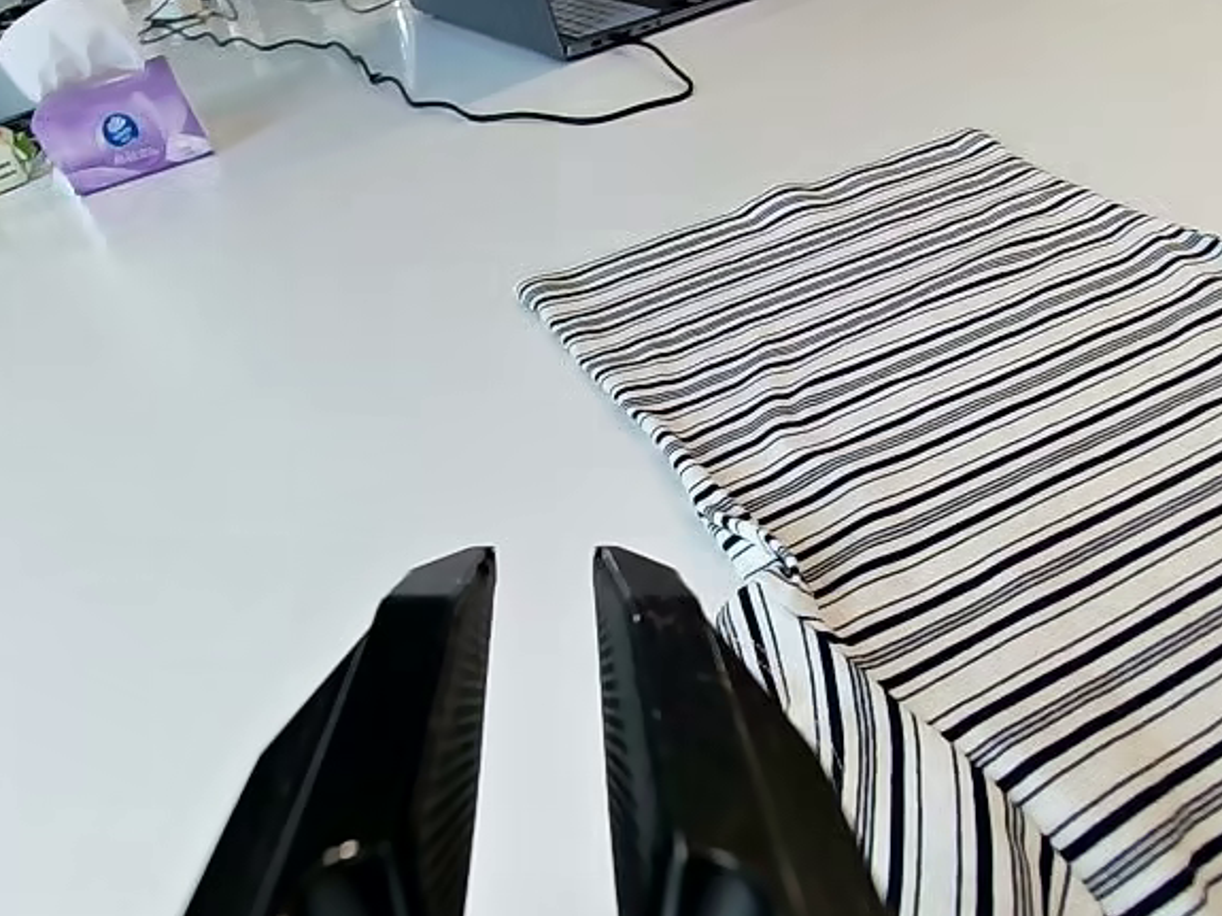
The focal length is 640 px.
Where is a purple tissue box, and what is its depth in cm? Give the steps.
Position in the image: (113, 130)
Edge pixels: (45, 153), (187, 104)
Size in pixels = √((187 − 45)² + (153 − 104)²) = 150 px
True size ≈ 12.2 cm
Depth = focal length × true size ÷ size in pixels = 640 × 12.2 ÷ 150 = 52.1 cm
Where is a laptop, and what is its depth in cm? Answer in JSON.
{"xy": [566, 28], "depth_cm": 63.2}
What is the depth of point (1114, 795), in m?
0.174
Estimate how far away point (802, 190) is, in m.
0.394
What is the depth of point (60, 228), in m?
0.515
